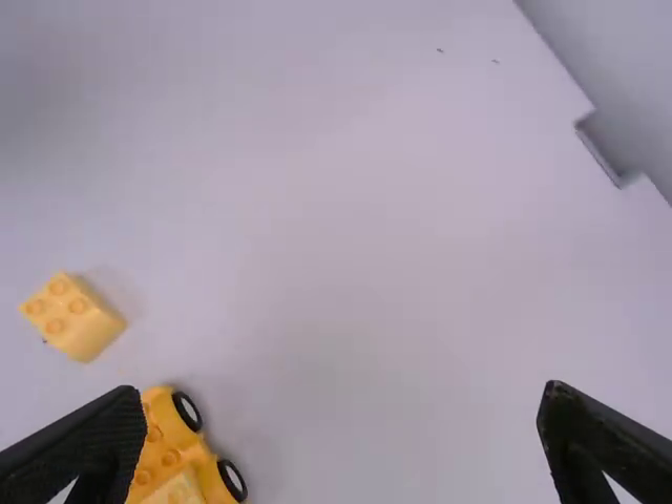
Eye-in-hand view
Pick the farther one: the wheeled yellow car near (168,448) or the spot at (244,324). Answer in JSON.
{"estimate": "spot at (244,324)"}
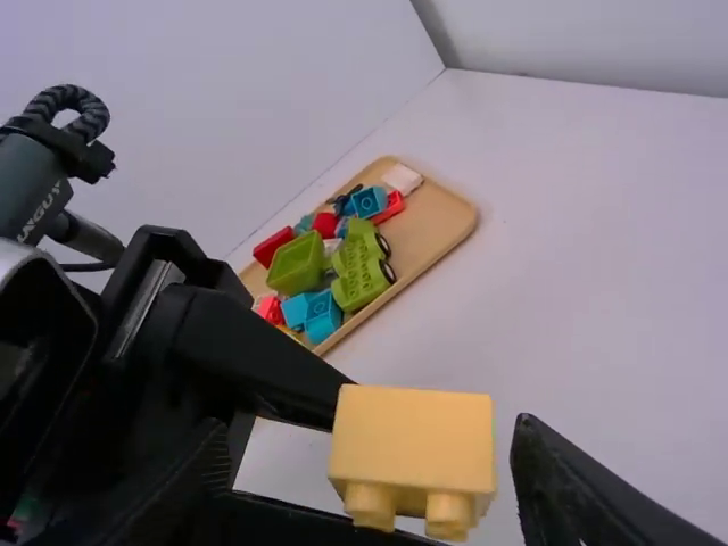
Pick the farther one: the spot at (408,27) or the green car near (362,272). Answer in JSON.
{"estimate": "spot at (408,27)"}
